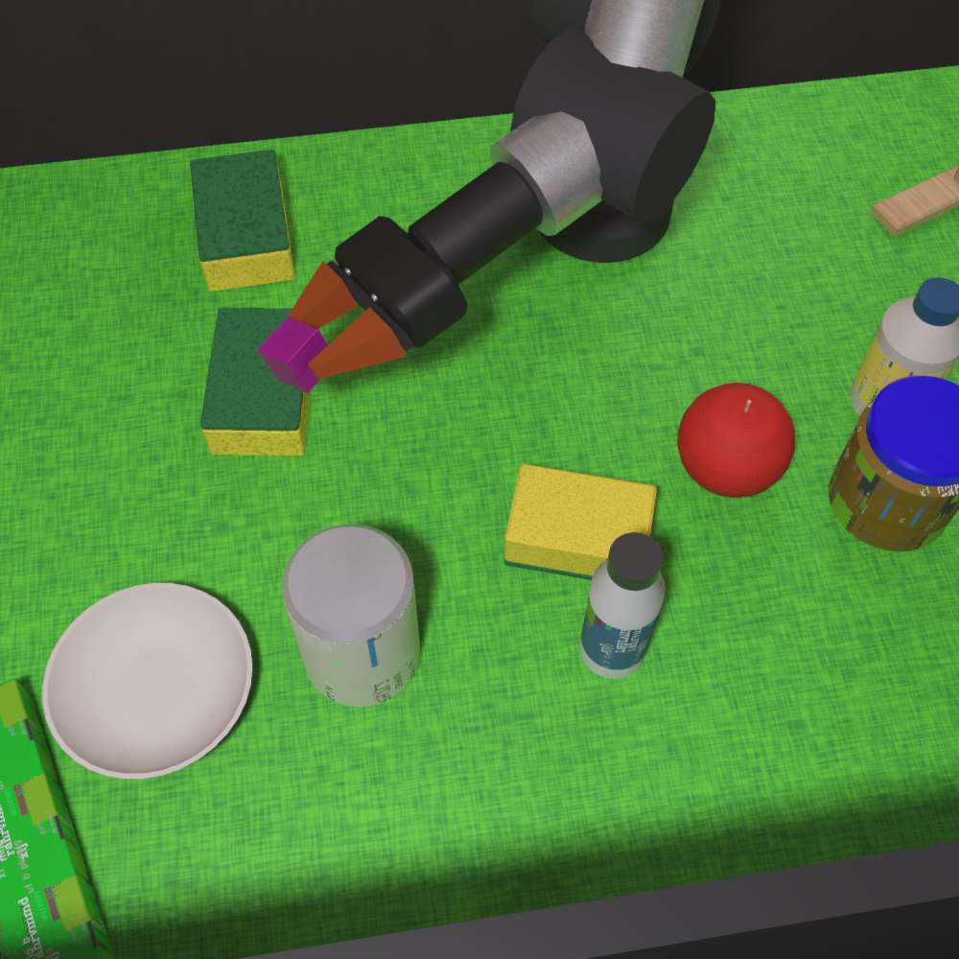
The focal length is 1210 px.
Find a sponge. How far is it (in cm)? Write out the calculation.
Pixel: (572, 519)
Edge pixels: (571, 575), (587, 475)
Apparent size = √((587 − 571)² + (575 − 475)²) = 101 px
Actual size ≈ 6.7 cm
Depth = focal length × actual size ÷ apparent size = 1210 × 6.7 ÷ 101 = 80.3 cm
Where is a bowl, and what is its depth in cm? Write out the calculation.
Pixel: (147, 681)
Edge pixels: (50, 729), (243, 632)
Apparent size = √((243 − 50)² + (729 − 632)²) = 216 px
Actual size ≈ 12.5 cm
Depth = focal length × actual size ÷ apparent size = 1210 × 12.5 ÷ 216 = 70.0 cm
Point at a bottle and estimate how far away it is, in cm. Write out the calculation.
Pixel: (622, 606)
Edge pixels: (589, 595), (658, 615)
Apparent size = √((658 − 589)² + (615 − 595)²) = 72 px
Actual size ≈ 4.1 cm
Depth = focal length × actual size ÷ apparent size = 1210 × 4.1 ÷ 72 = 68.9 cm
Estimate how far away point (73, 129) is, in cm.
139.2
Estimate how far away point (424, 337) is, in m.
0.693
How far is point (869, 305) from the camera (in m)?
0.919
